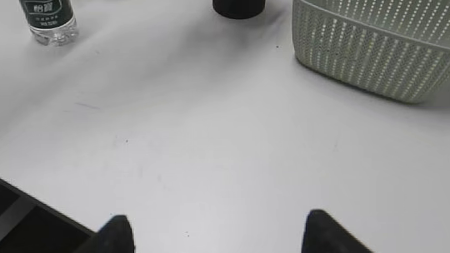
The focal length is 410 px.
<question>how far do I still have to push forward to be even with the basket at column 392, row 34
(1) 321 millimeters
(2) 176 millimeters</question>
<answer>(1)</answer>
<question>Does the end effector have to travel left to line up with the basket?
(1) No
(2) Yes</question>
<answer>(1)</answer>
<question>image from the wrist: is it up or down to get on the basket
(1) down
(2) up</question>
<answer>(2)</answer>
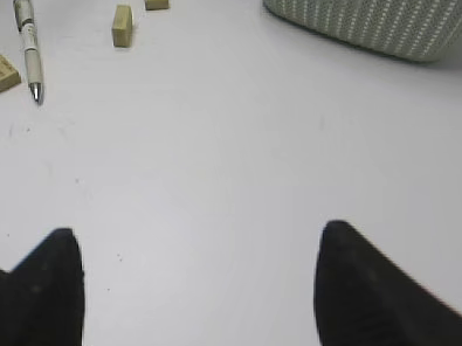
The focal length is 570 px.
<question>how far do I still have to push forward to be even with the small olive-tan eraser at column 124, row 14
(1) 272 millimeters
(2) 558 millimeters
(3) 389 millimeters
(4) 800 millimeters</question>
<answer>(3)</answer>
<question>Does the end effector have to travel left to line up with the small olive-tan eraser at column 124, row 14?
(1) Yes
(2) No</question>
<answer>(1)</answer>
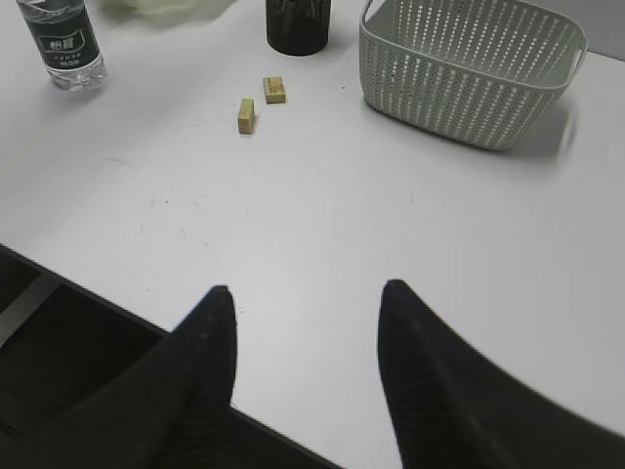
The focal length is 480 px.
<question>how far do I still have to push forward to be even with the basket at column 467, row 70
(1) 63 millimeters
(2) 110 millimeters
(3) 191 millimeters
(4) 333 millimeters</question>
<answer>(4)</answer>
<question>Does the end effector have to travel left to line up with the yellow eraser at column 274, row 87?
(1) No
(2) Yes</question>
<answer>(2)</answer>
